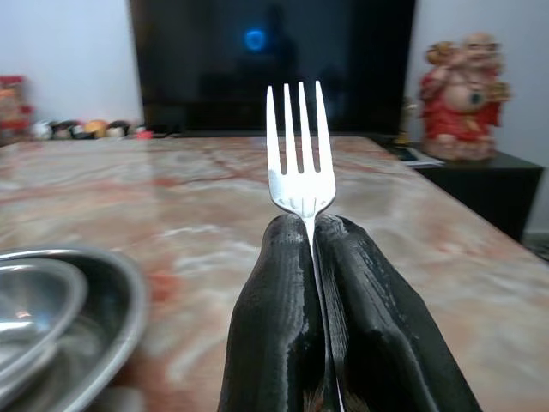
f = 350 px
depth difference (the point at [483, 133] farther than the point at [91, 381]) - 113.7 centimetres
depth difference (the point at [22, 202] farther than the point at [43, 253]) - 21.7 centimetres
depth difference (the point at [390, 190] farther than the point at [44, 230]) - 11.2 centimetres
